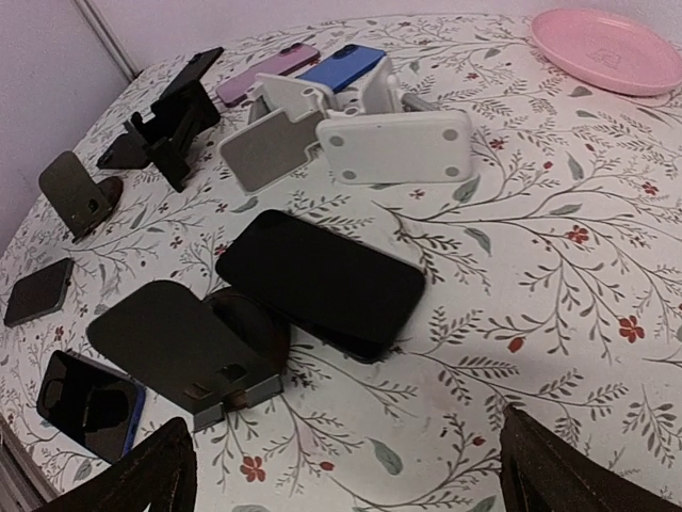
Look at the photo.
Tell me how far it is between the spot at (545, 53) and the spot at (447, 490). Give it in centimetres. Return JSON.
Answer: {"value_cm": 40.5}
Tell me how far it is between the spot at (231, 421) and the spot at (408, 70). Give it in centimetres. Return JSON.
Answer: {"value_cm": 38.2}
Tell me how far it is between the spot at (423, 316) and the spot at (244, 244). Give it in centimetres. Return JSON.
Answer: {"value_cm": 14.6}
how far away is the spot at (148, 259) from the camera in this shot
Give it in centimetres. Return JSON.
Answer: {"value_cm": 31.7}
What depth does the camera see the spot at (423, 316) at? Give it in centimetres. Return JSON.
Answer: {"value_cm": 22.0}
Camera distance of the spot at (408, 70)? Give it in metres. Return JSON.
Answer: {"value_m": 0.370}
